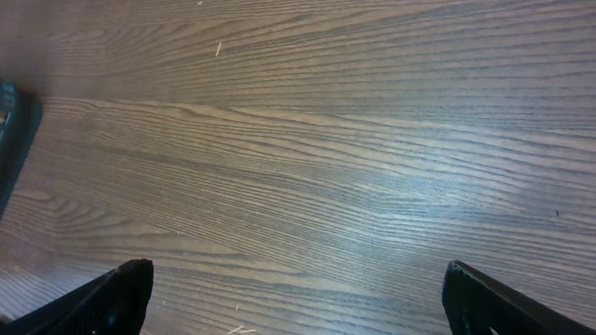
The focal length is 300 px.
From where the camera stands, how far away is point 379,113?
0.989 ft

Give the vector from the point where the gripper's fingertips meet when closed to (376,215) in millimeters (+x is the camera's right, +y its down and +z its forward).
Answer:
(77, 12, 189)

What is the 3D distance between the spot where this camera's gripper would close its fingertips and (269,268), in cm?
23.3

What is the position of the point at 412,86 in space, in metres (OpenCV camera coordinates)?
(0.114, -0.078, 0.294)

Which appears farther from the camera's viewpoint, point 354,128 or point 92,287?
point 354,128

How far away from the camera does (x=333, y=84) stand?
32.6cm

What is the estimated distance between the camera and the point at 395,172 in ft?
0.935

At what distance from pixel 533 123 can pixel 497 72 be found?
54mm

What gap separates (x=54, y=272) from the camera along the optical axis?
1.447 ft

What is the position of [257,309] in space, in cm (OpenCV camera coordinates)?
(-3.9, 14.9, 31.2)

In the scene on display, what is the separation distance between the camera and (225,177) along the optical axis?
1.170ft

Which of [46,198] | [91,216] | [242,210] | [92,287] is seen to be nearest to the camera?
[92,287]

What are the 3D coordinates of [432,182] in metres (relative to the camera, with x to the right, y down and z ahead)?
(0.124, 0.015, 0.271)

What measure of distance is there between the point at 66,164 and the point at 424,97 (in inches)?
20.74

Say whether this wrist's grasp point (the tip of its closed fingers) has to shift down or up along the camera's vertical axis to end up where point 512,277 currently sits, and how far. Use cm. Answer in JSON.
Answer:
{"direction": "down", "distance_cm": 5.4}

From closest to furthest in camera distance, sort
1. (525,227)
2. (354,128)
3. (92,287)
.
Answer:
1. (92,287)
2. (525,227)
3. (354,128)

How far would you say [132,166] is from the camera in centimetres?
41.9

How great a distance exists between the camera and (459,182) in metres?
0.263

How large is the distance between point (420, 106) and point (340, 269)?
173 mm

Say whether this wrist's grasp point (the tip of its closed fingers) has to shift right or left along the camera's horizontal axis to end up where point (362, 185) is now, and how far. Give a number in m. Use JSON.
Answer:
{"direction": "right", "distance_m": 0.066}

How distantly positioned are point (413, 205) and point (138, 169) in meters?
0.354

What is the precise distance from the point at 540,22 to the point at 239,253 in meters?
0.360

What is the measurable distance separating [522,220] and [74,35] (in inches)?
27.96

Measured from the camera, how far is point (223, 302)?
12.91 inches

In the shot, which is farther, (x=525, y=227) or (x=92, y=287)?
(x=525, y=227)

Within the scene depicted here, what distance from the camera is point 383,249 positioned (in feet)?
0.907

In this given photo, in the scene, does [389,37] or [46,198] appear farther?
[46,198]
